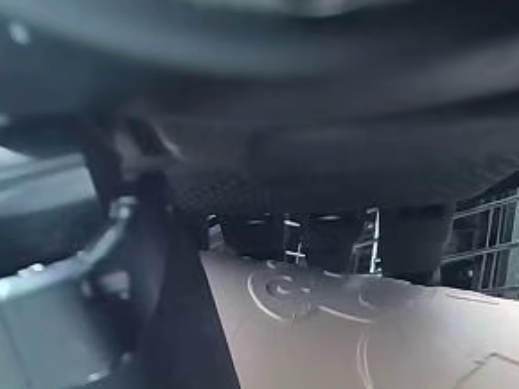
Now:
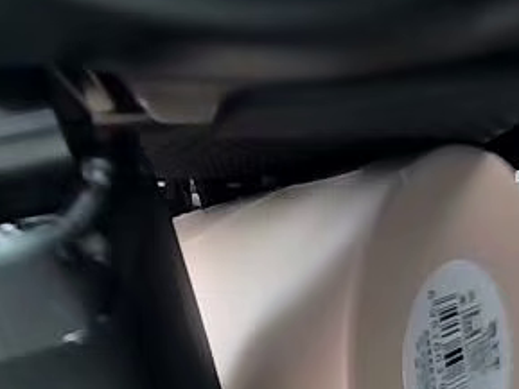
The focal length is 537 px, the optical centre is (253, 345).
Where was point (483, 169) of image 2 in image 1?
moved
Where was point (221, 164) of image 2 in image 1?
on the gripper
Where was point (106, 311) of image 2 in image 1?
on the gripper
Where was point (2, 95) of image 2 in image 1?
on the gripper
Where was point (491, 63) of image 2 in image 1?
on the gripper
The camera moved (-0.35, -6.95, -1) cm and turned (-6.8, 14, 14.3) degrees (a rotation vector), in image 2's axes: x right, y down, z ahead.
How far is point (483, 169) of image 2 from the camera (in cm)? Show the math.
Same point in image 1: it moved, so can't triangulate
Depth ≈ 8.9 cm
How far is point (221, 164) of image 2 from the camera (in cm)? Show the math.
Same point in image 1: it moves with the camera, so can't triangulate
Depth ≈ 7.6 cm
